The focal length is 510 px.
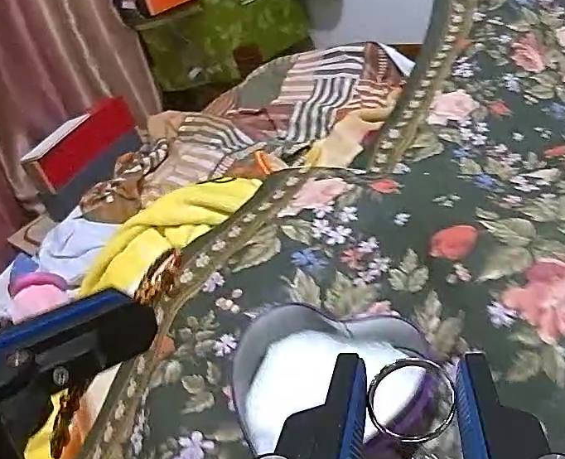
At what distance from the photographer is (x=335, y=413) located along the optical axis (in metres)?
0.094

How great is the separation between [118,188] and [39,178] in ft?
1.193

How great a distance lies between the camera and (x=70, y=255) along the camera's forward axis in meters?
0.772

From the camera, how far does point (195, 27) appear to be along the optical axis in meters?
1.504

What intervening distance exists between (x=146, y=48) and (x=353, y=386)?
1.826m

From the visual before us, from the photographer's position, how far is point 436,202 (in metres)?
0.320

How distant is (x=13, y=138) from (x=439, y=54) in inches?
58.70

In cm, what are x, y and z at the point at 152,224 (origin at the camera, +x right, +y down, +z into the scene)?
(-13.7, -0.6, 52.6)

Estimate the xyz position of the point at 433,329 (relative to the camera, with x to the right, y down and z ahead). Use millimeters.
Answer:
(78, 53, 256)

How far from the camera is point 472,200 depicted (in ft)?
1.009

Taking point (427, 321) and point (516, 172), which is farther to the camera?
point (516, 172)

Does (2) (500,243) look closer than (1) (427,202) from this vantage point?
Yes

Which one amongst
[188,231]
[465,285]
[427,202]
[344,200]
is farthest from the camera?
[188,231]

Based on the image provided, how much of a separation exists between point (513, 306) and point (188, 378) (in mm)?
188

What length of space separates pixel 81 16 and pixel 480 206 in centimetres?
172.7

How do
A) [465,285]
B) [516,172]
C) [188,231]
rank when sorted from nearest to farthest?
1. [465,285]
2. [516,172]
3. [188,231]

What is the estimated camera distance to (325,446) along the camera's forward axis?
0.279 ft

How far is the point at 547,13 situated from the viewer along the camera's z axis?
56.0cm

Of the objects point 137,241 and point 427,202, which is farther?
point 137,241

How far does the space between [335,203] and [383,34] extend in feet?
4.842

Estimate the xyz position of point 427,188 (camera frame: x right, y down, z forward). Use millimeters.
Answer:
(98, -28, 340)

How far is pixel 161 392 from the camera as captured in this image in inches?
11.38

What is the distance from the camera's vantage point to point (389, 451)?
212 millimetres
